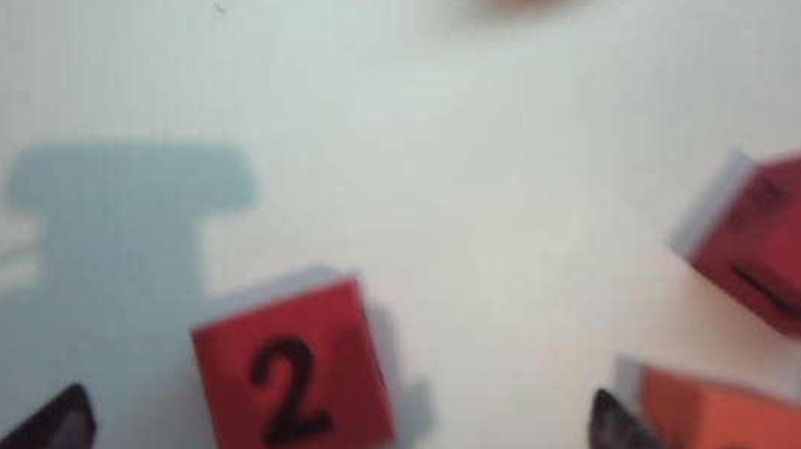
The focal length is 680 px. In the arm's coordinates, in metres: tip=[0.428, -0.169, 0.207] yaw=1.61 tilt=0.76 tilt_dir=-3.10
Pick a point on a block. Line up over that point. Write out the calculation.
Block: at (295, 394)
Going straight down, the gripper lands at: (370, 358)
Error right in the picture ≈ -0.022 m
Error up in the picture ≈ -0.010 m
Picture right, in the arm's axes = (cos(yaw), sin(yaw)) = (cos(1.61), sin(1.61)) = (-0.039, 0.999)
Picture up, in the arm's axes = (-sin(yaw), cos(yaw)) = (-0.999, -0.039)
Move = error right × picture right + error up × picture up = -0.022 × (-0.039, 0.999) + (-0.010) × (-0.999, -0.039) = (0.011, -0.022) m
New position = tip + move = (0.428, -0.169) + (0.011, -0.022) = (0.439, -0.191) m
Distance to move = √(0.011² + (-0.022)²) = 0.025 m
Lined up before moving (within 0.02 m)? 0.025 ≥ 0.02, so no
